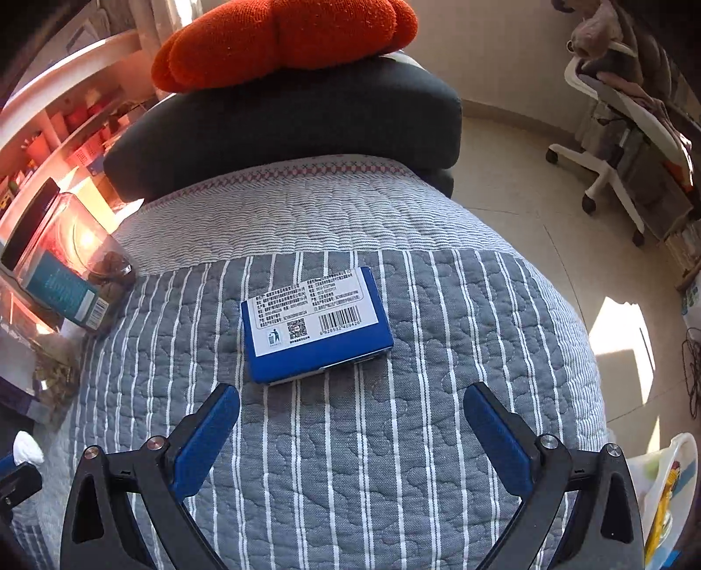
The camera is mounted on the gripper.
The distance separating the surface at [225, 241] and the surface at [256, 521] is roughly 9.3 in.
The camera's distance to the surface at [179, 145] is greater than its distance to the surface at [353, 512] by 4.8 in.
In this image, the surface at [433, 183] is behind the surface at [225, 241] by roughly 4.1 in.
The picture puts the surface at [539, 237] at a depth of 23.5 in.
